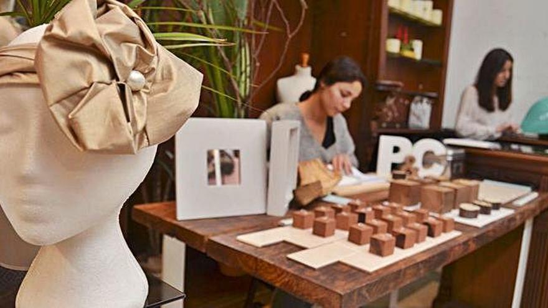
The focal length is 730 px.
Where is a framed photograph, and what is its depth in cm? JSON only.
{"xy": [221, 167], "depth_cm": 273.7}
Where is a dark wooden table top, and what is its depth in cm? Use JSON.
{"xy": [210, 226], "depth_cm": 260.5}
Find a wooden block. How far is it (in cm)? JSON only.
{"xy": [437, 198], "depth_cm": 287.0}
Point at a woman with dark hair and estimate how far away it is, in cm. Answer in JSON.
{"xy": [325, 114], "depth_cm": 347.0}
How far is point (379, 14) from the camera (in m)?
4.374
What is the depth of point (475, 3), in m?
5.056
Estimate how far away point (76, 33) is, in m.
1.717
